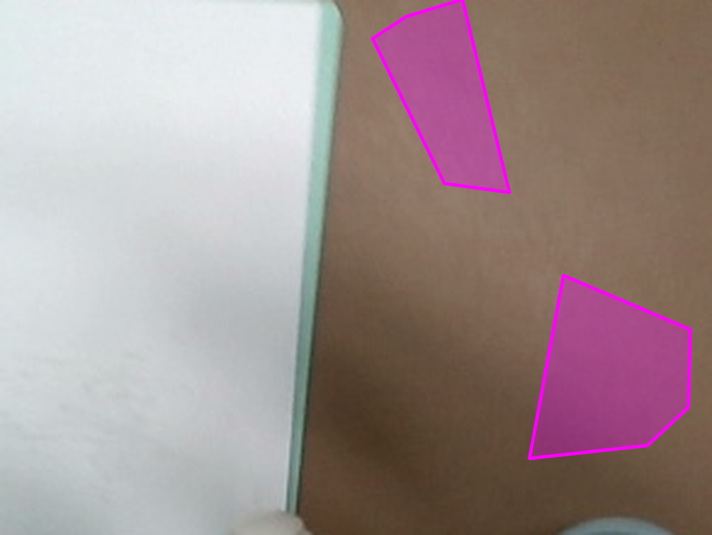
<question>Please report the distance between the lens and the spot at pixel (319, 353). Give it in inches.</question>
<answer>Approx. 15.5 inches</answer>
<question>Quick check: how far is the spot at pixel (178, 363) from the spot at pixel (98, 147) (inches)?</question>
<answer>Approx. 3.8 inches</answer>
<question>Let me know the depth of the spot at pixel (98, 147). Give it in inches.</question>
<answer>Approx. 15.5 inches</answer>
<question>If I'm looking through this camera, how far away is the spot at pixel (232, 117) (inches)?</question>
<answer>Approx. 15.4 inches</answer>
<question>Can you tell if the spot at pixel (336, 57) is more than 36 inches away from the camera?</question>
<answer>No</answer>
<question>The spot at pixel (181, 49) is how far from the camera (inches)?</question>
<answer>Approx. 15.4 inches</answer>
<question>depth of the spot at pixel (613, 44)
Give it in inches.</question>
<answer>Approx. 15.1 inches</answer>
